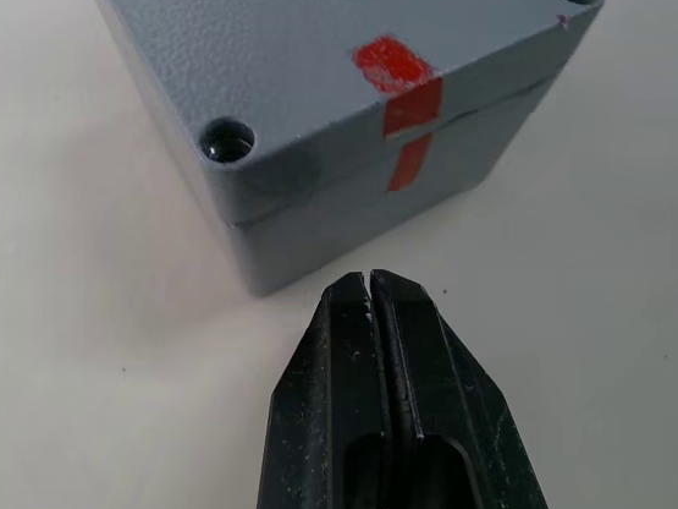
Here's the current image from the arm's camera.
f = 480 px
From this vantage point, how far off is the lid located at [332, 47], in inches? 3.0 inches
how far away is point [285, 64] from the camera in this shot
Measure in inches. 2.9 inches
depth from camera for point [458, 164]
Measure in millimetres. 109 millimetres
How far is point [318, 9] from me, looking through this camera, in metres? 0.079 metres
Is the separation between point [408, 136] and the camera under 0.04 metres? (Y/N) N
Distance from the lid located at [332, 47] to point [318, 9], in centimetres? 0.9 centimetres
